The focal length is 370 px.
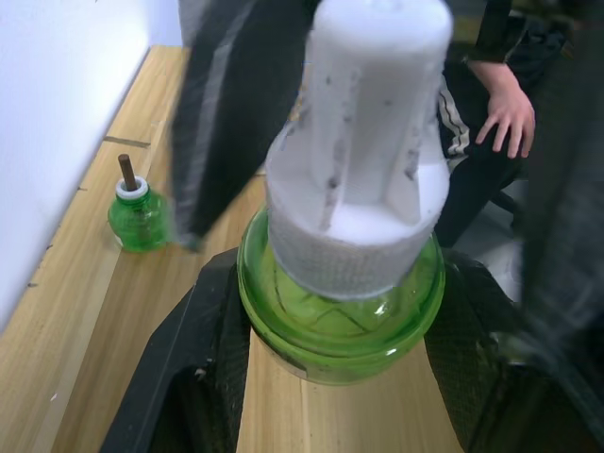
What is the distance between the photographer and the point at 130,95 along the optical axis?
0.461m

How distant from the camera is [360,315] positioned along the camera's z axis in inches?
2.57

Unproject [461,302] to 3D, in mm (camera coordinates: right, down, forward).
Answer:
(29, 14, 67)

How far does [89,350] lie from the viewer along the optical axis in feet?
0.831

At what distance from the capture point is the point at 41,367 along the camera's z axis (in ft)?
0.808

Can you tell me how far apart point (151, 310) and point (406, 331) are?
24.6 cm

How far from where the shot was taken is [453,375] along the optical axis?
7.0 cm

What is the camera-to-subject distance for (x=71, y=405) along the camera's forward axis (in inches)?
9.13

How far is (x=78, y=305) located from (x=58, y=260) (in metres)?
0.054

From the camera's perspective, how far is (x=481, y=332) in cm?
6.1

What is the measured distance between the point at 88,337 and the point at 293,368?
0.793 feet

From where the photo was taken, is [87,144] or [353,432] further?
[87,144]

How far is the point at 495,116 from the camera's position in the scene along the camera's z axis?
28.64 inches

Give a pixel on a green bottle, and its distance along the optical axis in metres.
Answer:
[340, 306], 0.064 metres

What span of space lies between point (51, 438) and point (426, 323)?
0.833 ft

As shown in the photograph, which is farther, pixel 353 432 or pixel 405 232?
pixel 353 432

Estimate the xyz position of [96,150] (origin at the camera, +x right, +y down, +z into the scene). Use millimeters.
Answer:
(-218, -81, 399)

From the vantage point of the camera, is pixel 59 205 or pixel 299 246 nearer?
pixel 299 246
